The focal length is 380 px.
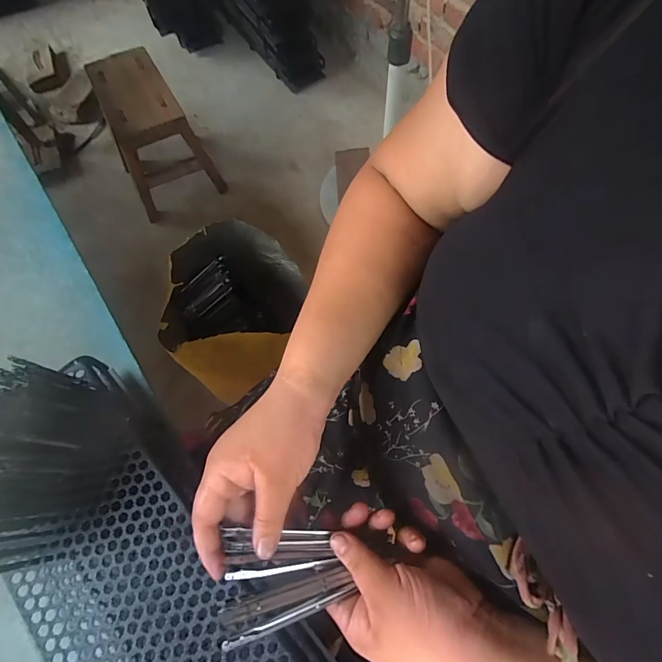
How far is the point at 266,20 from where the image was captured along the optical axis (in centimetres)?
108.9

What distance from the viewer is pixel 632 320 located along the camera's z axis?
15.3 cm

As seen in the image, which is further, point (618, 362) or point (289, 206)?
point (289, 206)

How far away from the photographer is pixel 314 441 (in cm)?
27.8

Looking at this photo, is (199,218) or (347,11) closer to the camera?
(199,218)

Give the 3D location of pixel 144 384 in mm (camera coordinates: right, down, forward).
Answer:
(-221, 64, 450)

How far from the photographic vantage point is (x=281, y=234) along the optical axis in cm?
109.5

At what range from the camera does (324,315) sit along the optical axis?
0.300 meters

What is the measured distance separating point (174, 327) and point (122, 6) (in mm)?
1366

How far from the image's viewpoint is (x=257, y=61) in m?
1.364

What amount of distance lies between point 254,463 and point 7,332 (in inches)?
16.93

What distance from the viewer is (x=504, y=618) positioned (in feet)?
0.826

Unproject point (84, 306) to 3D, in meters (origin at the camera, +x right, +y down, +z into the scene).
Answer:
(-0.322, -0.032, 0.496)

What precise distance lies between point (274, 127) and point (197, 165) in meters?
0.346

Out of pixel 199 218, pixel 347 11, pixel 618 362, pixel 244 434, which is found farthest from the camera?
pixel 347 11

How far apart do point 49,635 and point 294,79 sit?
1.431 m

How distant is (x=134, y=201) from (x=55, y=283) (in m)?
0.663

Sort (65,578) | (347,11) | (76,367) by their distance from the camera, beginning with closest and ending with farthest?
(65,578), (76,367), (347,11)

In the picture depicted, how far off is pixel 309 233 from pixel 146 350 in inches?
21.44

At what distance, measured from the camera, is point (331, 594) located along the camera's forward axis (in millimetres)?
270

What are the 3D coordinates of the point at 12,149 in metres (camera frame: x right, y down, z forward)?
(-0.504, -0.287, 0.599)

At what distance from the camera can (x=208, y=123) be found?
1239 mm
